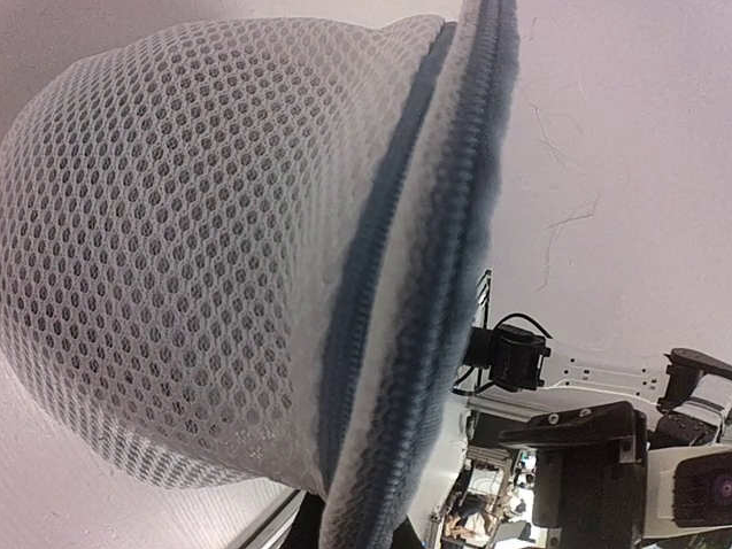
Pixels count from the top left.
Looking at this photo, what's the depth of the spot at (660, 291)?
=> roughly 0.57 meters
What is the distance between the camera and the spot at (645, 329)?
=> roughly 0.61 meters
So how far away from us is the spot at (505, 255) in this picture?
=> roughly 0.70 meters
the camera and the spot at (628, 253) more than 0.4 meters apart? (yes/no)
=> yes
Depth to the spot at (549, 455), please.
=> roughly 0.20 meters
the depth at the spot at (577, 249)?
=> roughly 0.63 meters
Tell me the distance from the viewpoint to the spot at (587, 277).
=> roughly 0.63 meters
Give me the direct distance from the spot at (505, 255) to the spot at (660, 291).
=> roughly 0.31 meters
